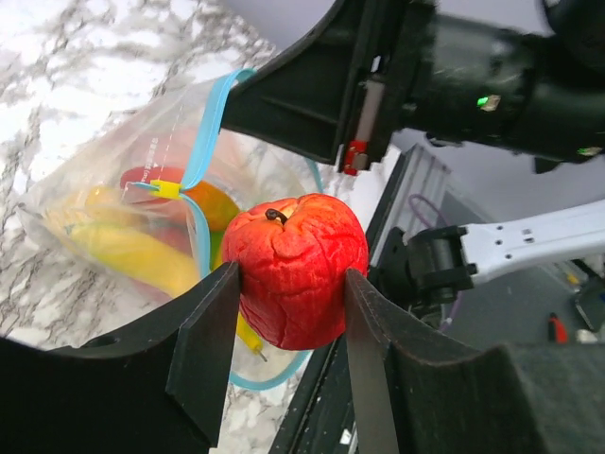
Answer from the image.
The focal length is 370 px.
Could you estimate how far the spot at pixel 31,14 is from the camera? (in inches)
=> 17.9 inches
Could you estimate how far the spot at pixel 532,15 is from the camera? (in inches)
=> 19.4 inches
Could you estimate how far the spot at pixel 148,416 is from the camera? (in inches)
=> 2.5 inches
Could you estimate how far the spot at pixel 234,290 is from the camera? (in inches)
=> 5.4 inches
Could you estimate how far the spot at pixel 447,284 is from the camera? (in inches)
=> 16.7 inches
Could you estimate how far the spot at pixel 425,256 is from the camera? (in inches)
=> 17.4 inches
